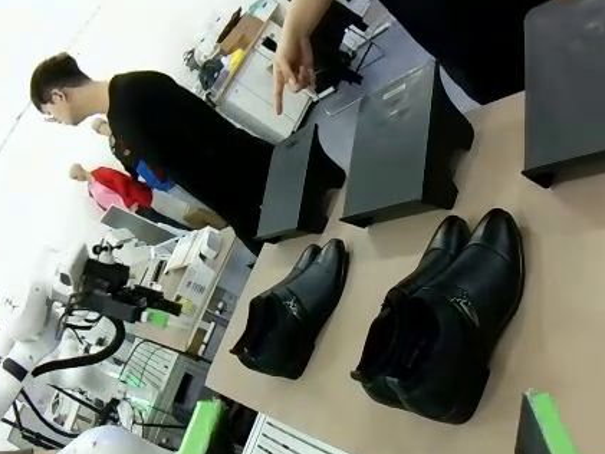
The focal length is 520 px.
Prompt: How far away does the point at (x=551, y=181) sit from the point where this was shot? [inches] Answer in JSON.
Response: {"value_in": 23.5}

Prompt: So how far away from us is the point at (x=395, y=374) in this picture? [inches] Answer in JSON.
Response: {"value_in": 20.8}

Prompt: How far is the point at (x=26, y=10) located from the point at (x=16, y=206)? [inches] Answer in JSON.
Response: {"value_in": 78.9}

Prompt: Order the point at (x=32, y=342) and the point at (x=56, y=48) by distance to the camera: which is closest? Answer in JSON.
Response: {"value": "point at (x=32, y=342)"}

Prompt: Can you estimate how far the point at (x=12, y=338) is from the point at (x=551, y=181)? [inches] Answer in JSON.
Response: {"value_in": 35.4}

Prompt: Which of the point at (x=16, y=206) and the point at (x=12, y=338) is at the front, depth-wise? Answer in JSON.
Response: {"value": "point at (x=12, y=338)"}

